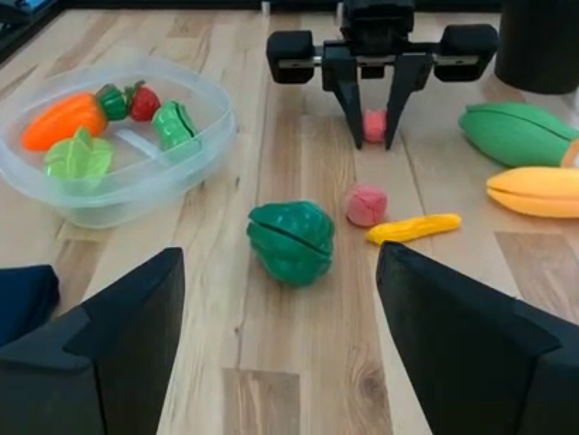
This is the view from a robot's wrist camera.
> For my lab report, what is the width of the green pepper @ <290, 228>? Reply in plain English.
The green pepper @ <290, 228> has a width of 4.8 cm.
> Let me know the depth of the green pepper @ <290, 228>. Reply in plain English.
The photo places the green pepper @ <290, 228> at a depth of 26.2 cm.
